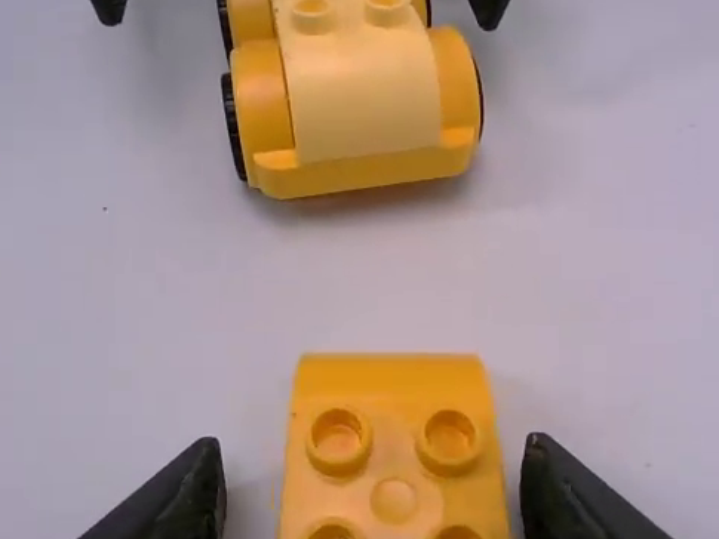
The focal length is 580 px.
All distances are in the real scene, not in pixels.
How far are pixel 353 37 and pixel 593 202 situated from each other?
0.073 m

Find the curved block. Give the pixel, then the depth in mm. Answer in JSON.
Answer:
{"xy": [395, 399], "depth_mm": 91}

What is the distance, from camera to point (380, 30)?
5.02 inches

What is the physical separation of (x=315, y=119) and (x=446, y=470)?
7.6 centimetres

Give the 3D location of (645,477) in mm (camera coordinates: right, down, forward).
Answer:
(51, 37, 104)

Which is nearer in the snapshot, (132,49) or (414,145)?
(414,145)

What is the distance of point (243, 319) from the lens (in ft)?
0.416

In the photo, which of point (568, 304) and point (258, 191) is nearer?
point (568, 304)

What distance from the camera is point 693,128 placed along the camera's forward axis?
0.547 ft

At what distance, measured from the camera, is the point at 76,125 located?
0.559ft

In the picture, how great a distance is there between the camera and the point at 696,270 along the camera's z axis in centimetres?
13.3

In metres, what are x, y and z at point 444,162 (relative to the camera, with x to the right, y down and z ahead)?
(0.020, -0.025, 0.136)

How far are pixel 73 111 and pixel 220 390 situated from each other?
0.109m

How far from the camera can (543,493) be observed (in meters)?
0.089

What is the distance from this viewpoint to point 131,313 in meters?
0.128

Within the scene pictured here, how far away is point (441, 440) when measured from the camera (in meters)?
0.089

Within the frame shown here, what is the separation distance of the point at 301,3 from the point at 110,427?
3.87 inches

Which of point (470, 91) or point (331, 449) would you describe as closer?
point (331, 449)
